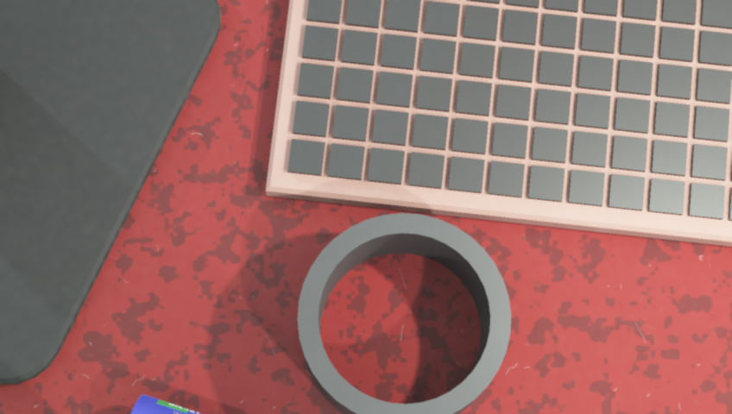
Can you tell how far pixel (23, 412) is from the camera in cm? Tell me briefly. Answer: Looks like 70.1 centimetres.
Can you tell how far pixel (413, 40) is from the camera in cm? Tell me briefly. Answer: Looks like 72.5 centimetres.
Can you tell how far pixel (78, 241) is from the camera in cm? Tell me briefly. Answer: Looks like 70.9 centimetres.
Can you tell how far pixel (697, 22) is from the camera in cm? Tell me briefly. Answer: Looks like 73.2 centimetres.
Can you tell how far pixel (195, 73) is from the camera in cm? Tell me briefly. Answer: Looks like 72.9 centimetres.
Can you tell how far pixel (523, 63) is from the camera in cm? Tell me briefly. Answer: Looks like 72.3 centimetres.
